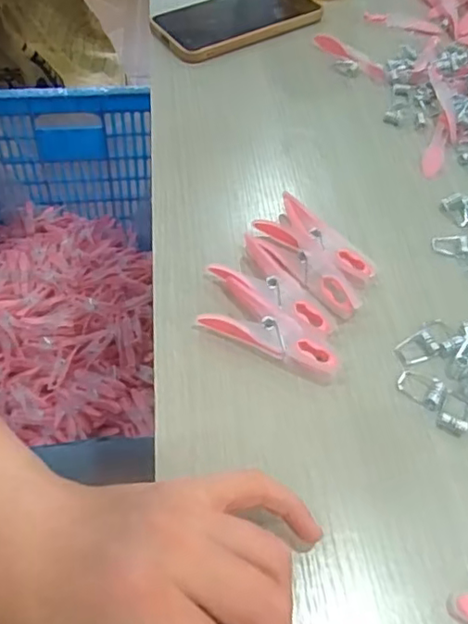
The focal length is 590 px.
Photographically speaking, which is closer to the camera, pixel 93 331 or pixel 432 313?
pixel 432 313

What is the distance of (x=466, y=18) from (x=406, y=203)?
268 millimetres

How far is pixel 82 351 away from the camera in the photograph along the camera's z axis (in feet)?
3.036

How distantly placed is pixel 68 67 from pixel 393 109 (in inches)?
44.85

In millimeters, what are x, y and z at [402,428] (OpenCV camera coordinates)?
(86, 58, 318)

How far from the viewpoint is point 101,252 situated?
1.080m

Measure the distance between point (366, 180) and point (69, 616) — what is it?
317mm

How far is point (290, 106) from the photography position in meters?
0.481

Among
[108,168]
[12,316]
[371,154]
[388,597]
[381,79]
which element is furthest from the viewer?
[108,168]

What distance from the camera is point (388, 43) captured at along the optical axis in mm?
508

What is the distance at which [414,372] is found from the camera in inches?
13.13

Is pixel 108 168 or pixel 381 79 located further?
pixel 108 168

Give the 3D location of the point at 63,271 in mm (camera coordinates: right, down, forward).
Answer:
(-290, -71, 995)

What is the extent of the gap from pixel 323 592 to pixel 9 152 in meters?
0.994

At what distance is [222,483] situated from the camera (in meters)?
0.266

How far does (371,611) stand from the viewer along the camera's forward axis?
0.895 feet

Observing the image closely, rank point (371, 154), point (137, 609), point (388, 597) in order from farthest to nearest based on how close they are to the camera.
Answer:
1. point (371, 154)
2. point (388, 597)
3. point (137, 609)

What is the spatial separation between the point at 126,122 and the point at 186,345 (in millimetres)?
818

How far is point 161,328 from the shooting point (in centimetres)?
34.1

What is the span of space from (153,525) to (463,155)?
1.136 ft

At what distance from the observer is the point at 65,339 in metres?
0.932

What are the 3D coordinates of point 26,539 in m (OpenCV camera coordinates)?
(-0.081, 0.086, 0.243)

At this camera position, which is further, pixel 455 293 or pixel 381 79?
pixel 381 79
